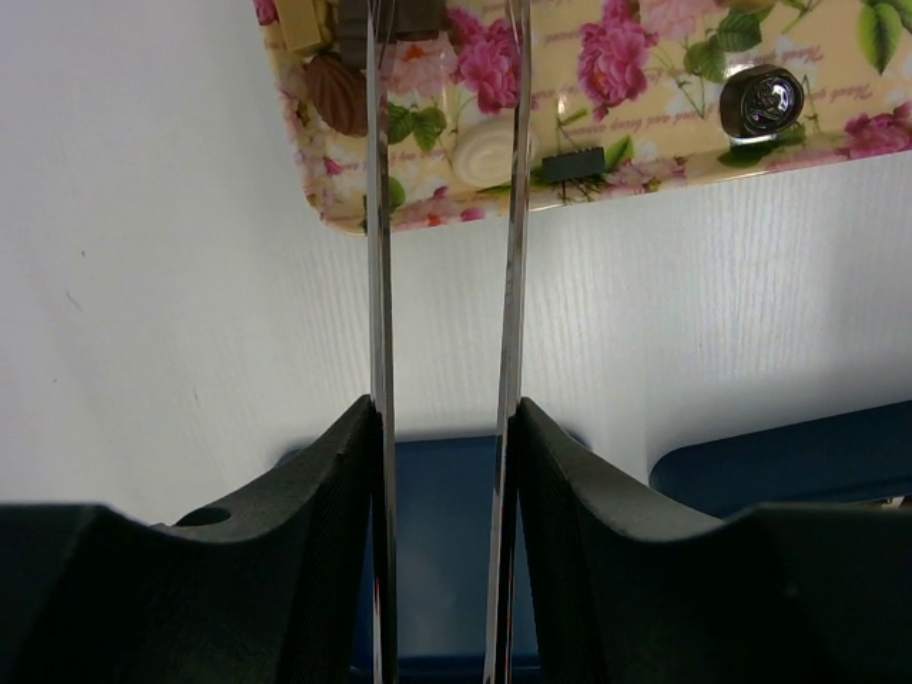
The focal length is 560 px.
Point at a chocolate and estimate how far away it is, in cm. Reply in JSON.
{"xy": [337, 89], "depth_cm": 22.6}
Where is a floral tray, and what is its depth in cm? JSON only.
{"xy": [629, 71], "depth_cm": 22.6}
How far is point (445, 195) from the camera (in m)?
0.253
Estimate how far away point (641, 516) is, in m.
0.073
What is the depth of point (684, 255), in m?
0.255
